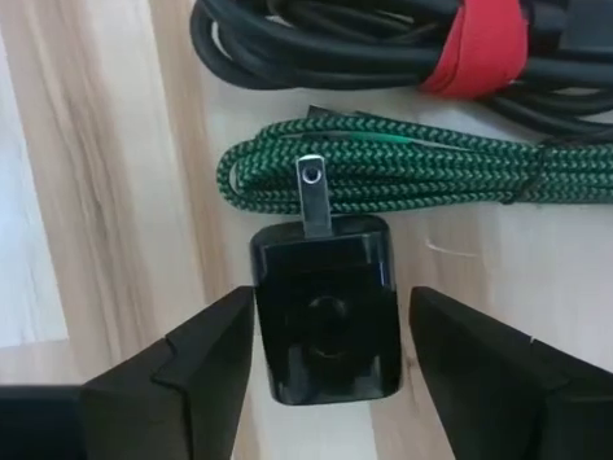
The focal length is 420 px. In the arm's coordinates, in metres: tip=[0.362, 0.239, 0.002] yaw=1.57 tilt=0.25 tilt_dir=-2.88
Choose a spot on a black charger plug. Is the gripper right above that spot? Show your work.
Black charger plug: pixel (325, 305)
Going straight down, the gripper lands at: (335, 301)
Gap right in the picture ≈ -0.003 m
Gap up in the picture ≈ 0.003 m
Picture right, in the arm's axes = (cos(yaw), sin(yaw)) = (cos(1.57), sin(1.57)) = (0.001, 1.000)
Picture up, in the arm's axes = (-sin(yaw), cos(yaw)) = (-1.000, 0.001)
Move = gap right * picture right + gap up * picture up = -0.003 * (0.001, 1.000) + 0.003 * (-1.000, 0.001) = (-0.003, -0.003) m
New position = tip + move = (0.362, 0.239) + (-0.003, -0.003) = (0.359, 0.236) m
Distance to move = sqrt((-0.003)^2 + (-0.003)^2) = 0.004 m
Lined up (within 0.02 m)? 0.004 < 0.02, so yes
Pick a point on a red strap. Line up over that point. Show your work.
Red strap: pixel (474, 34)
Going straight down, the gripper lands at: (335, 301)
Gap right in the picture ≈ 0.028 m
Gap up in the picture ≈ 0.061 m
Picture right, in the arm's axes = (cos(yaw), sin(yaw)) = (cos(1.57), sin(1.57)) = (0.001, 1.000)
Picture up, in the arm's axes = (-sin(yaw), cos(yaw)) = (-1.000, 0.001)
Move = gap right * picture right + gap up * picture up = 0.028 * (0.001, 1.000) + 0.061 * (-1.000, 0.001) = (-0.061, 0.028) m
New position = tip + move = (0.362, 0.239) + (-0.061, 0.028) = (0.301, 0.267) m
Distance to move = sqrt((-0.061)^2 + 0.028^2) = 0.067 m
Lined up to begin with (within 0.02 m)? 0.067 >= 0.02, so no
